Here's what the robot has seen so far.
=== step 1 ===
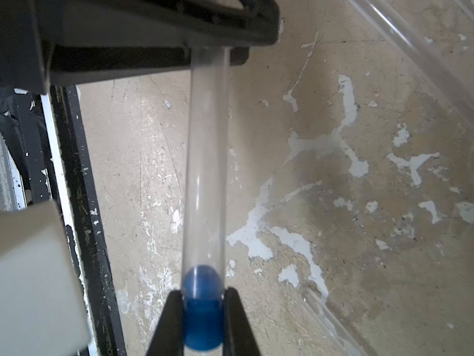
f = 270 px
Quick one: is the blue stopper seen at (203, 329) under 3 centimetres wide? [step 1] yep
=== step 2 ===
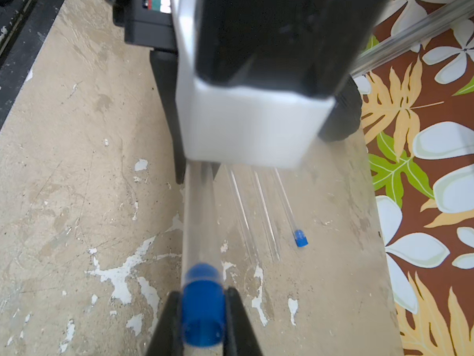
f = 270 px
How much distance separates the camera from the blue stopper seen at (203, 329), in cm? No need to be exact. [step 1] 8 centimetres
